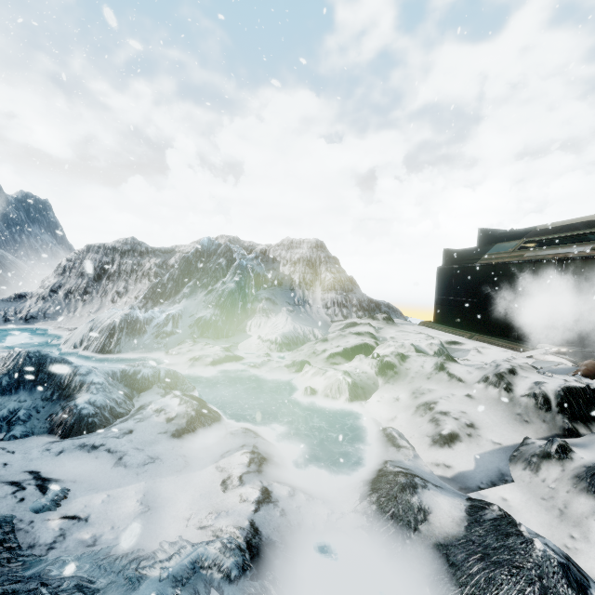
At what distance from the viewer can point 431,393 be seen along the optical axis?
6.30 metres

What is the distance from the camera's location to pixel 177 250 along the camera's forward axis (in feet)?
70.1

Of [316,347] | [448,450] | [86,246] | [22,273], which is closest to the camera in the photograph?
[448,450]

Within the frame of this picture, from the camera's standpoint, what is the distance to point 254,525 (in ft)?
10.7

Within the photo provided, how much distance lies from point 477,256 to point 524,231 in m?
2.56

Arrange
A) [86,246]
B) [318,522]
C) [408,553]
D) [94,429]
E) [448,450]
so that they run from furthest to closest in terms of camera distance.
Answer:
[86,246]
[94,429]
[448,450]
[318,522]
[408,553]

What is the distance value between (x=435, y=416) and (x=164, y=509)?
453cm

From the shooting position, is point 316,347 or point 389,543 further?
point 316,347

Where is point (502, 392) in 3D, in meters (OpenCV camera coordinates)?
(3.88, 1.80, 5.63)

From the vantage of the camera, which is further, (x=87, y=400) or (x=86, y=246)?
(x=86, y=246)

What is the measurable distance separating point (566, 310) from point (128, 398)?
37.7 ft

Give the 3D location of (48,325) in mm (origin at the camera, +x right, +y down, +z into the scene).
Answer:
(-12448, 1419, 14891)

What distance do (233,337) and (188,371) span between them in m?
4.54

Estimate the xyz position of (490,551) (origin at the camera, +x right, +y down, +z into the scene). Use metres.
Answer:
(1.82, 2.40, 2.81)

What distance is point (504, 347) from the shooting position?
9.59 metres

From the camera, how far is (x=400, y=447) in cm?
499

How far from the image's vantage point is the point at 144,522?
10.9 ft

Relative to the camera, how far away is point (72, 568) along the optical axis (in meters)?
2.68

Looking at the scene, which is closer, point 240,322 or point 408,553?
point 408,553

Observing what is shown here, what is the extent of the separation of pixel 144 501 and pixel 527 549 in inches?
158

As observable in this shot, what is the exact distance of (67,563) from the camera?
272 cm

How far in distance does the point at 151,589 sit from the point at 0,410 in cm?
459

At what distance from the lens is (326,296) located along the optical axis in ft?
54.6
